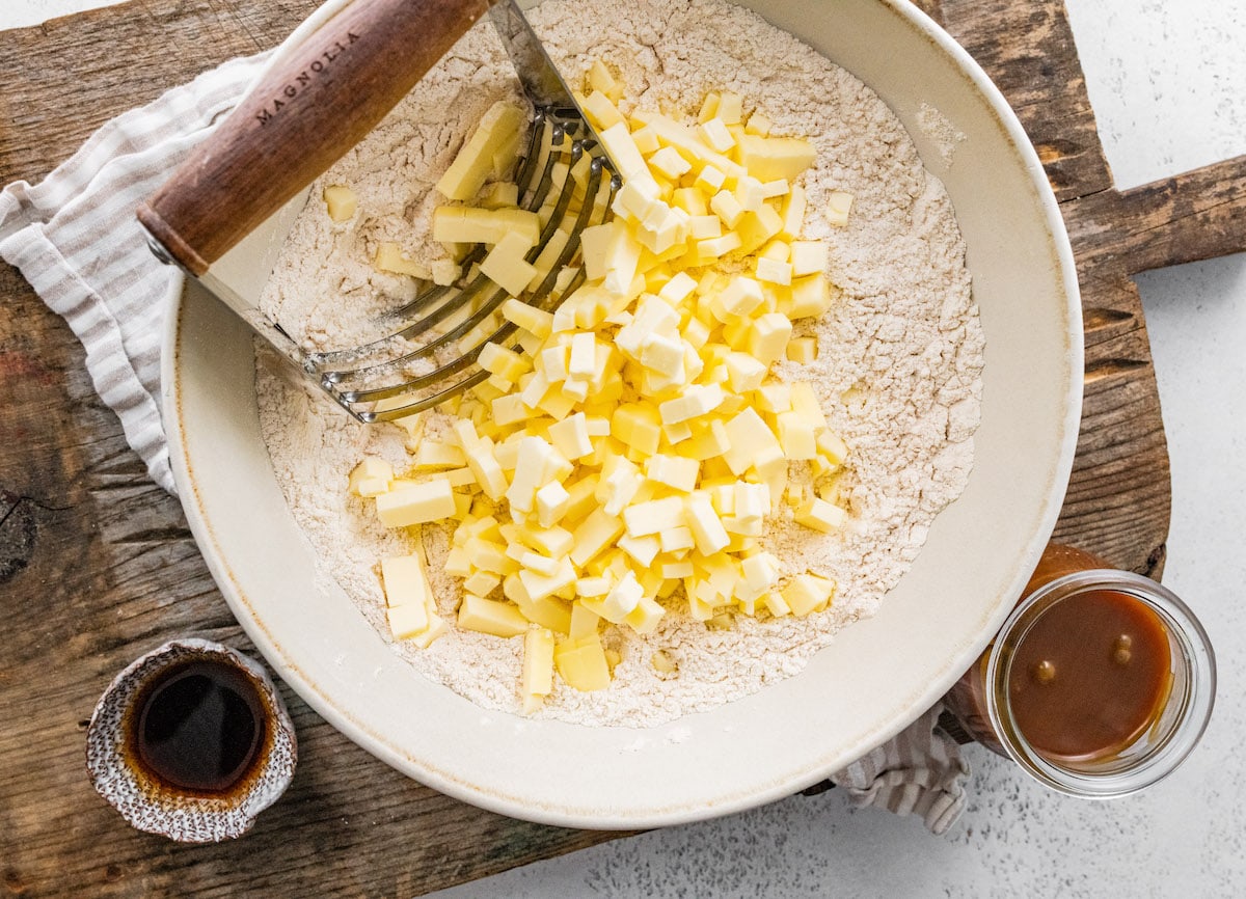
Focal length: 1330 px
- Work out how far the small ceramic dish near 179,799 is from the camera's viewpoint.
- Approximately 41.3 cm
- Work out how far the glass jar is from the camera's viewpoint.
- Approximately 42.7 cm
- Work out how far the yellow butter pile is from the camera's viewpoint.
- Approximately 41.6 cm
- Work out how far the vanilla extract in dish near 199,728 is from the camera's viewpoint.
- Approximately 42.2 cm
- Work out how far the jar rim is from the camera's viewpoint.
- Approximately 41.8 cm
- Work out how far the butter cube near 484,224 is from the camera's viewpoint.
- Approximately 40.2 cm
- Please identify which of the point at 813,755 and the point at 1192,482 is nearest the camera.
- The point at 813,755
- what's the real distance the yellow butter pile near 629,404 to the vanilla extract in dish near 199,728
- Approximately 17.1 cm
